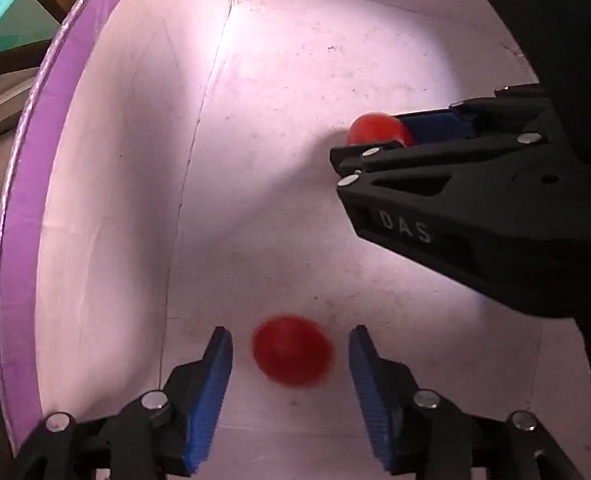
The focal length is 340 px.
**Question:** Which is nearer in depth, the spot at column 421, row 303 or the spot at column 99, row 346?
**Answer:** The spot at column 99, row 346

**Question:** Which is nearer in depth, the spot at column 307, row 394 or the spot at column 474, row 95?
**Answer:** The spot at column 307, row 394

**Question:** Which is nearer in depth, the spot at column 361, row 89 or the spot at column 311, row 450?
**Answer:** The spot at column 311, row 450

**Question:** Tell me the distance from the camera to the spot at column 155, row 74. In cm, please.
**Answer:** Roughly 11.4 centimeters

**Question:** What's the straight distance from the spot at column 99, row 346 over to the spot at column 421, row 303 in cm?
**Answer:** Roughly 15.8 centimeters

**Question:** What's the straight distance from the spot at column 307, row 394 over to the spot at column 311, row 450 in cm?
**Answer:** Roughly 3.4 centimeters

